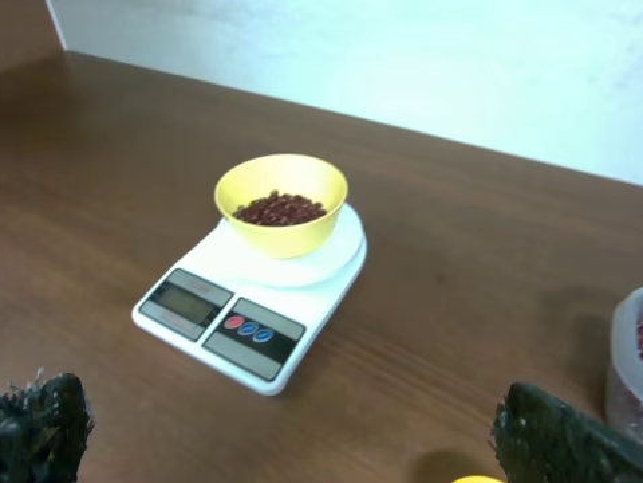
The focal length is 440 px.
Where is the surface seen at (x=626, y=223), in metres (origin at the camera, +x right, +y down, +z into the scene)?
(0.344, -0.020, 0.508)

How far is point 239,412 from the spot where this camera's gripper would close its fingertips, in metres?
0.250

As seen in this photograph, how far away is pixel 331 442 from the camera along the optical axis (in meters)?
0.307

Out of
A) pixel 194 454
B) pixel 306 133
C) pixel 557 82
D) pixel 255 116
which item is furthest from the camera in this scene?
pixel 255 116

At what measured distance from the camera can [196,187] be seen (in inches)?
21.46

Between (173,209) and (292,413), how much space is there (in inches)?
11.51

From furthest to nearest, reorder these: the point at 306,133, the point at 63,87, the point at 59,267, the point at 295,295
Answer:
the point at 63,87 → the point at 306,133 → the point at 59,267 → the point at 295,295

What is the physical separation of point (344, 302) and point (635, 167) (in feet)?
1.405

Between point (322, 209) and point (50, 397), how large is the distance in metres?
0.361

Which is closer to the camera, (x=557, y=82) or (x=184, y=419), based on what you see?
(x=184, y=419)

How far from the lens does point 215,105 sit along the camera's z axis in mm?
737

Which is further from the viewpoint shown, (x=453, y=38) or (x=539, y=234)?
(x=453, y=38)

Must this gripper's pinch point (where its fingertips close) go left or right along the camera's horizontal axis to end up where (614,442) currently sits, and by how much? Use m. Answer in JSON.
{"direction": "right", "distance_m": 0.050}

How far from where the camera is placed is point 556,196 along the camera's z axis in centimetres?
54.5

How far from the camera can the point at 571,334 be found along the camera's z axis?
38.6cm

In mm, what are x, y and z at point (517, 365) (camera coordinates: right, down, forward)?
(158, 100, 360)

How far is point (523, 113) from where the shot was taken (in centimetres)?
58.7

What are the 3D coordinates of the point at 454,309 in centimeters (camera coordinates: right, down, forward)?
(12.1, 6.2, 40.4)

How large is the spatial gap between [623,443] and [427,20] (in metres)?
0.607

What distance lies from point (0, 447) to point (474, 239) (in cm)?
46.8

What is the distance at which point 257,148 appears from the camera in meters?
0.624

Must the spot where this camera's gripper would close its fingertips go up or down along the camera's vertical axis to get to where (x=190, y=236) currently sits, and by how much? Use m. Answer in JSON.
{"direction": "up", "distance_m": 0.040}

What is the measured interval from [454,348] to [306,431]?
0.144 meters

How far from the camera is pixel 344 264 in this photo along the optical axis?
1.295 ft

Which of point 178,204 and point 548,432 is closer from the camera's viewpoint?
point 548,432

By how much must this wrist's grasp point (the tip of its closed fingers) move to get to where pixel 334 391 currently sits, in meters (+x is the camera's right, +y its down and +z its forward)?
(0.015, 0.081, 0.242)

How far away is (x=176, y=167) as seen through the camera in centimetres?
58.1
